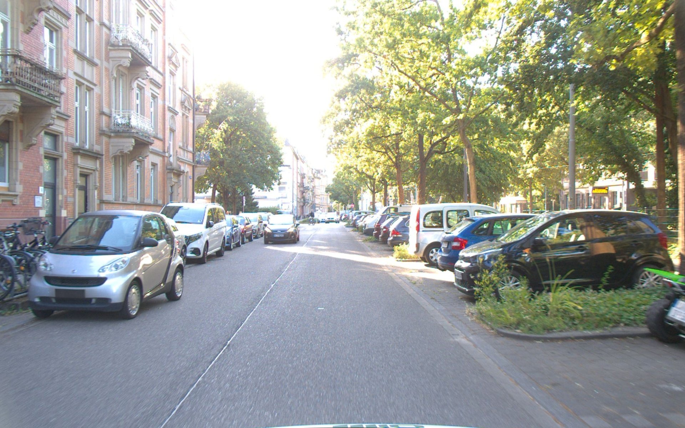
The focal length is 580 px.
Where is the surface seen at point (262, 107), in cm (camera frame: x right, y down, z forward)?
(-788, -897, 5290)

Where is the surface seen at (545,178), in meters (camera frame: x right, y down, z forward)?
(23.27, -3.56, 67.88)

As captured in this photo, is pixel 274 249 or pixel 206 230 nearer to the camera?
pixel 206 230

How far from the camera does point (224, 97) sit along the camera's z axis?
57983 millimetres

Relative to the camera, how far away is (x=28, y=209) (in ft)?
61.5

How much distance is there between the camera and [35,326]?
8060 mm

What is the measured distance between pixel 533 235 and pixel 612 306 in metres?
2.32

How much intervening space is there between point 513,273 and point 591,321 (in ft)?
7.21

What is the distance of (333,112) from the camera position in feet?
110

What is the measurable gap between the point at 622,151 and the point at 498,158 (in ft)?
78.0

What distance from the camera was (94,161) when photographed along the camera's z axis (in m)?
23.8

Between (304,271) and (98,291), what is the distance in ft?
25.2

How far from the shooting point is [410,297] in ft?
35.1

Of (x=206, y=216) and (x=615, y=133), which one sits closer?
(x=206, y=216)

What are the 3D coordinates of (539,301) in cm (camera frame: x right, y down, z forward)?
(271, 123, 815)

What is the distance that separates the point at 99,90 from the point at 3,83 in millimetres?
7895

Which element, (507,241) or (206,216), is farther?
(206,216)

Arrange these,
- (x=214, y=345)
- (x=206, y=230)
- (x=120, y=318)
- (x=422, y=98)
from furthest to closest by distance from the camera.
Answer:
(x=422, y=98) → (x=206, y=230) → (x=120, y=318) → (x=214, y=345)

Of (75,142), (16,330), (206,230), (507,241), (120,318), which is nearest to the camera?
(16,330)

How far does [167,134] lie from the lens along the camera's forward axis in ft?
112

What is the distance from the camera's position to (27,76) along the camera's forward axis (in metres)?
16.9

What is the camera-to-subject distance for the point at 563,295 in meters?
7.87

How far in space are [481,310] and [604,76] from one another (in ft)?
38.2
